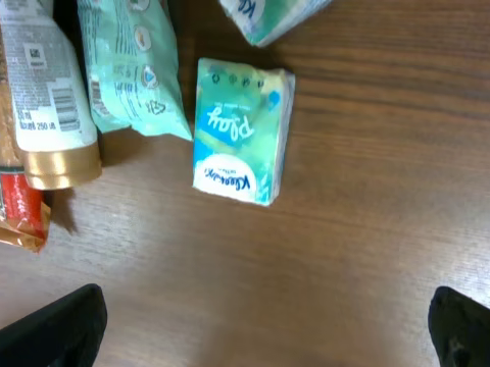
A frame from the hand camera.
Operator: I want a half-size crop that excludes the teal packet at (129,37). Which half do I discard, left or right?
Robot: left
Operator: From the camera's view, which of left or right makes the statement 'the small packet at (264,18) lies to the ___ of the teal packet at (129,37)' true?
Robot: right
